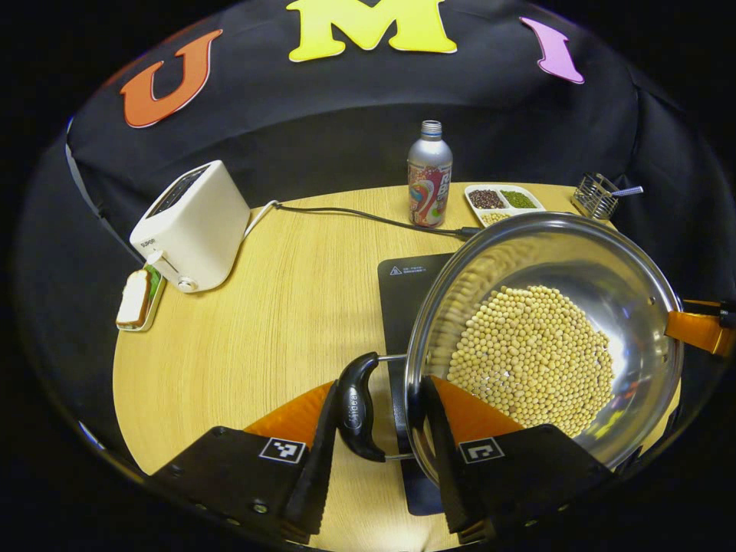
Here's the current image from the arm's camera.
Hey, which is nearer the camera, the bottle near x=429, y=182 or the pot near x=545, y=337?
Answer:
The pot.
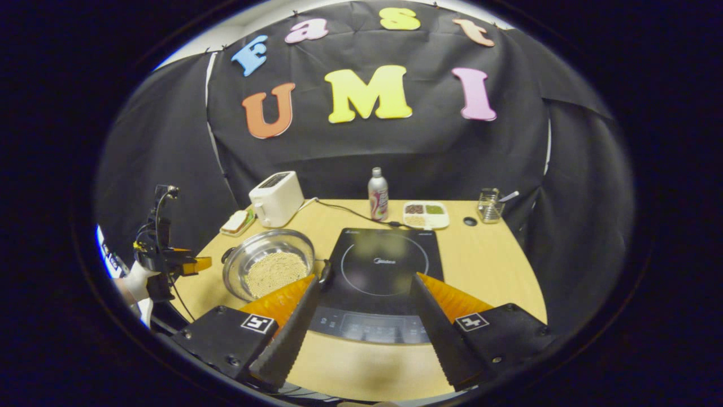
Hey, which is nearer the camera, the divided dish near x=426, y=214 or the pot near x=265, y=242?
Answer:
The pot.
